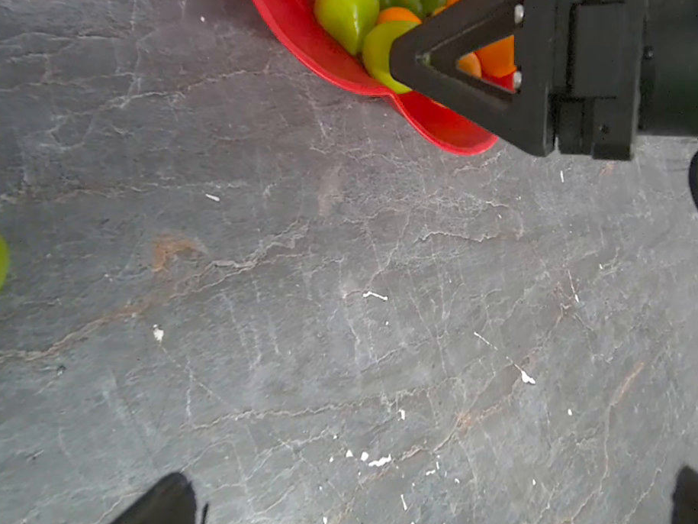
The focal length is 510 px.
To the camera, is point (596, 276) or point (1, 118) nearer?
point (1, 118)

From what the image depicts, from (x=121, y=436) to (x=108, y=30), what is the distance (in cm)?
13.7

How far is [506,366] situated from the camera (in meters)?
0.322

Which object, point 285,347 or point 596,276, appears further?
point 596,276

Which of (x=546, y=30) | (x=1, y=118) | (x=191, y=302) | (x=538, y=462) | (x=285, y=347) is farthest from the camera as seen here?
(x=538, y=462)

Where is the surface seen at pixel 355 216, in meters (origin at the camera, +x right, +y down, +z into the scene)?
(0.005, -0.022, 0.262)

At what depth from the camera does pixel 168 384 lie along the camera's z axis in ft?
0.685

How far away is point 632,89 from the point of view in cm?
14.2

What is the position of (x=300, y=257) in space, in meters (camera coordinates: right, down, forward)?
(-0.020, -0.003, 0.243)

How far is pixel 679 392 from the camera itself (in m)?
0.471

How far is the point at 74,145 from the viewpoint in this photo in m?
0.195

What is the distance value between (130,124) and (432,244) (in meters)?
0.160

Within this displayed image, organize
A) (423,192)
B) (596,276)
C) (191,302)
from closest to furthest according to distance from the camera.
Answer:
(191,302)
(423,192)
(596,276)

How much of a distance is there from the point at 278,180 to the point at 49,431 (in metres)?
0.116

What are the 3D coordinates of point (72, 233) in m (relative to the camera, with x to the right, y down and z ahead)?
(-0.092, -0.011, 0.193)

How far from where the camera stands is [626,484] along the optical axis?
39.6 centimetres

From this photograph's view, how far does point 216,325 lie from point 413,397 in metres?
0.112

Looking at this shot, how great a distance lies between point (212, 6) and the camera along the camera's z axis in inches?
8.87

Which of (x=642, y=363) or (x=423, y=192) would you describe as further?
(x=642, y=363)

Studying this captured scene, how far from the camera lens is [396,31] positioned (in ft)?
0.755

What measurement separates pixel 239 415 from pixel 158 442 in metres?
0.030

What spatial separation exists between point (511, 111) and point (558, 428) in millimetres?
249

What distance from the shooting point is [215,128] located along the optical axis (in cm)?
22.3
